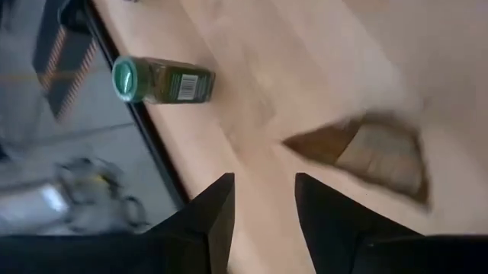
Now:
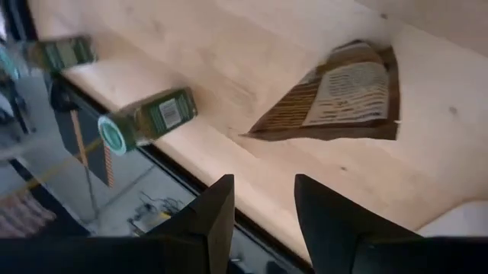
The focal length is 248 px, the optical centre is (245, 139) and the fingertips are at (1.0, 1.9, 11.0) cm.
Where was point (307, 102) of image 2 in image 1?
[341, 143]
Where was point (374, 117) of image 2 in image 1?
[404, 183]
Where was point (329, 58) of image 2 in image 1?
[364, 119]
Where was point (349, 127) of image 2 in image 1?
[378, 183]
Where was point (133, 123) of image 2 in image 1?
[151, 77]
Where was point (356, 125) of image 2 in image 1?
[385, 184]
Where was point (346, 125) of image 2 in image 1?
[376, 180]
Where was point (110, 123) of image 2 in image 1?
[132, 66]
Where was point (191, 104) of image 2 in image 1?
[208, 89]
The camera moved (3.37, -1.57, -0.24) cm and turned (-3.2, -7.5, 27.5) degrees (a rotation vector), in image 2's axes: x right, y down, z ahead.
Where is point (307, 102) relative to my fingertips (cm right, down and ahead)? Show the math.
Match in image 1: (341, 143)
Lens distortion: small
Corrected for the turn = (341, 143) rotated by (3.2, 7.5, -27.5) degrees = (367, 74)
Parallax in x = 367 - 307 = 60 px
Pixels from centre = 367 - 245 = 122 px
Depth = (focal length * move right - pixels from centre * move ahead) / parallax = (248 * 3.37 - 122 * (-0.24)) / 60 = (835.76 - (-29.28)) / 60 = 865.04 / 60 = 14.4 cm
Right of the camera = (x - centre x) * depth / focal length = (307 - 245) * 14.4 / 248 = 3.6 cm
Down from the camera = (y - centre y) * depth / focal length = (102 - 139) * 14.4 / 248 = -2.1 cm
Offset = (right, down, depth) - fingertips = (3.6, -2.1, 14.4) - (1.0, 1.9, 11.0) = (2.6, -4.0, 3.4) cm
Is that point where the fingertips would close? no
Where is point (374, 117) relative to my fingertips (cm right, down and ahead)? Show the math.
Match in image 1: (404, 183)
Lens distortion: small
Corrected for the turn = (404, 183) rotated by (3.2, 7.5, -27.5) degrees = (453, 79)
Parallax in x = 453 - 374 = 79 px
Pixels from centre = 453 - 245 = 208 px
Depth = (focal length * move right - pixels from centre * move ahead) / parallax = (248 * 3.37 - 208 * (-0.24)) / 79 = (835.76 - (-49.92)) / 79 = 885.68 / 79 = 11.2 cm
Right of the camera = (x - centre x) * depth / focal length = (374 - 245) * 11.2 / 248 = 5.8 cm
Down from the camera = (y - centre y) * depth / focal length = (117 - 139) * 11.2 / 248 = -1.0 cm
Offset = (right, down, depth) - fingertips = (5.8, -1.0, 11.2) - (1.0, 1.9, 11.0) = (4.8, -2.9, 0.2) cm
Is that point where the fingertips would close? no
